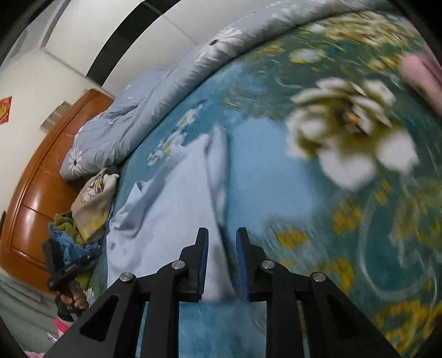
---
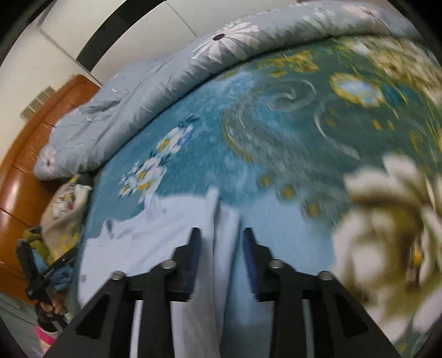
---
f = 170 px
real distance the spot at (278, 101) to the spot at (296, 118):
46 millimeters
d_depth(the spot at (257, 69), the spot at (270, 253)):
182 millimeters
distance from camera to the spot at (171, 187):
239 millimeters
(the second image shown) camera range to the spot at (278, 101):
200 millimeters
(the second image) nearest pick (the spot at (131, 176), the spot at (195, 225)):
the spot at (195, 225)
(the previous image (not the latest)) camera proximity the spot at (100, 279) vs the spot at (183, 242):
the spot at (183, 242)
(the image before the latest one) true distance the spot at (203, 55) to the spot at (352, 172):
550 millimeters
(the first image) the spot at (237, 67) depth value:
364 millimeters
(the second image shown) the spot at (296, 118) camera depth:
173 millimeters
